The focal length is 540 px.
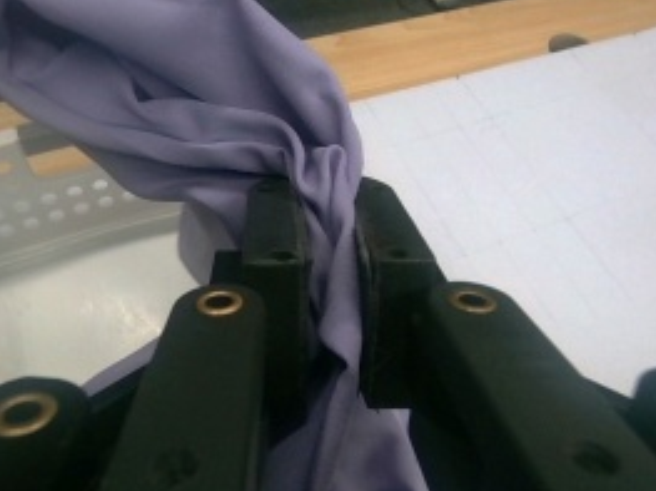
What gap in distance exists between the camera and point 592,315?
1.197ft

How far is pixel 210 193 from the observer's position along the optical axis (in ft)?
0.400

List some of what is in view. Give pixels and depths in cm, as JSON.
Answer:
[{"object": "fabric", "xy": [258, 145], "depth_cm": 11.6}]

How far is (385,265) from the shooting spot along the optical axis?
89mm

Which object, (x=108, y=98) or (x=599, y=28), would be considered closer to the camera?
(x=108, y=98)

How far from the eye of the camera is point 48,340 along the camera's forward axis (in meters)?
0.297

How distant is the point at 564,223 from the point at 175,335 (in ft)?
1.255

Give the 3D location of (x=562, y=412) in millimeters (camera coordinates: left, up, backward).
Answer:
(-26, -18, -61)

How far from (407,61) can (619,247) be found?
23.5cm

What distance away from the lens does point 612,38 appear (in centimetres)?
55.2

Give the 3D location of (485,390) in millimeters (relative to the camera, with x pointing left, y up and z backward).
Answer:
(-18, -17, -64)

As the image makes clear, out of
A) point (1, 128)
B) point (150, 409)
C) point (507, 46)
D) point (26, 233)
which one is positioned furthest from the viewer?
point (507, 46)

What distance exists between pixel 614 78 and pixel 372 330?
50.2 centimetres

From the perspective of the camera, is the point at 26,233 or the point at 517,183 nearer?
the point at 26,233

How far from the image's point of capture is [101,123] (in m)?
0.121

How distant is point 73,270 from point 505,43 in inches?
17.05

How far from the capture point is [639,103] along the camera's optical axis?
48.5cm

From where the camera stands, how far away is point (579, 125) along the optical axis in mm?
458
